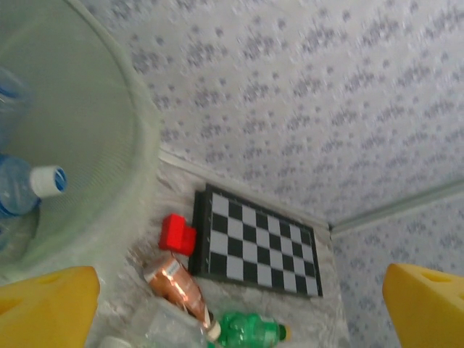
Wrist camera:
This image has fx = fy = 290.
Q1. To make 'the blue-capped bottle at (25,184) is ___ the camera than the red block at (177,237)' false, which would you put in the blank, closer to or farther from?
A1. farther from

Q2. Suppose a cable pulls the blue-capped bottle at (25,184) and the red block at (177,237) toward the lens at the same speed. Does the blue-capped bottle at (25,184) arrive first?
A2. yes

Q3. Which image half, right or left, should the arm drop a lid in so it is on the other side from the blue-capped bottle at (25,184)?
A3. right

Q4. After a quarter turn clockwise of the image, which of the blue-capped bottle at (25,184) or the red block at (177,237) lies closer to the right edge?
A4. the blue-capped bottle

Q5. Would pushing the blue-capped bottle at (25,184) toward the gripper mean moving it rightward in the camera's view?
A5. yes

